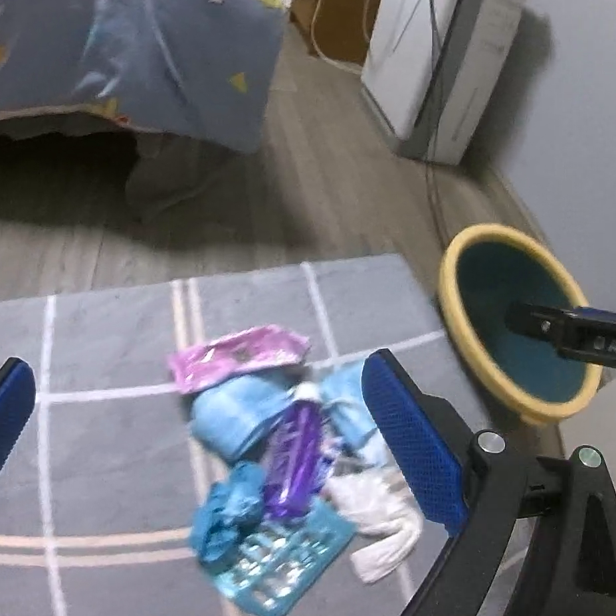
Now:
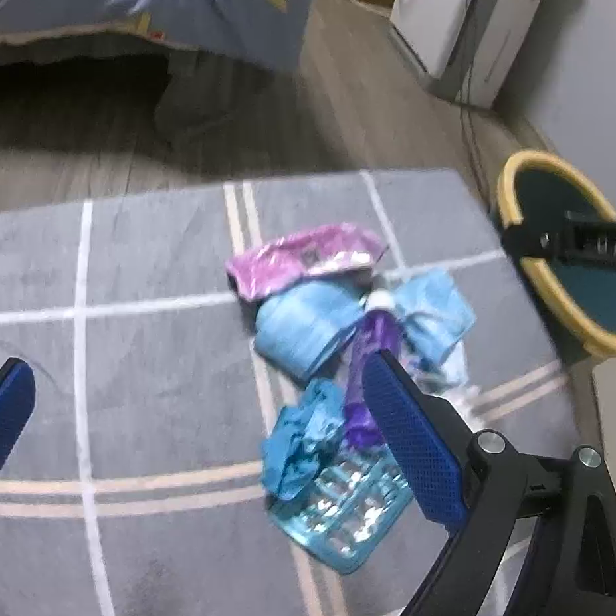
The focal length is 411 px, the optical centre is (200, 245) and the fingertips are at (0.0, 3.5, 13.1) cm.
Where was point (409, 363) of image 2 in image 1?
[332, 445]
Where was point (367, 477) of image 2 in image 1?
[287, 544]
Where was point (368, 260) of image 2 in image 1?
[294, 358]
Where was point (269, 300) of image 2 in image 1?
[204, 393]
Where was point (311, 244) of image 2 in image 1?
[242, 344]
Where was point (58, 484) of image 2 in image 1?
[26, 539]
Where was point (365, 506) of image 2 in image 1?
[287, 567]
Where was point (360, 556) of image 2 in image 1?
[283, 608]
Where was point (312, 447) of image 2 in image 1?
[229, 520]
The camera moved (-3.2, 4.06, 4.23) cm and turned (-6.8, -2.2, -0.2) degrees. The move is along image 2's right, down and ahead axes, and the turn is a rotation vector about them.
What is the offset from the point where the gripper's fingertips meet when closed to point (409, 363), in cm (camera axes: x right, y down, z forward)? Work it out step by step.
Same point in image 1: (332, 445)
Lens distortion: too large to triangulate
Depth by eye ~ 24.9 cm
Right of the camera ~ 14.5 cm
Down from the camera ~ 8.2 cm
Offset = (right, down, depth) - fingertips = (14.5, 8.2, 24.9) - (0.0, 3.5, 13.1) = (14.5, 4.7, 11.8) cm
Would the fingertips close on that exact spot? no
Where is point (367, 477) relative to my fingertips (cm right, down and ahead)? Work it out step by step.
Same point in image 1: (287, 544)
Lens distortion: too large to triangulate
Depth by eye ~ 20.6 cm
Right of the camera ~ 10.2 cm
Down from the camera ~ 14.2 cm
Offset = (right, down, depth) - fingertips = (10.2, 14.2, 20.6) - (0.0, 3.5, 13.1) = (10.2, 10.7, 7.5) cm
Would the fingertips close on that exact spot? no
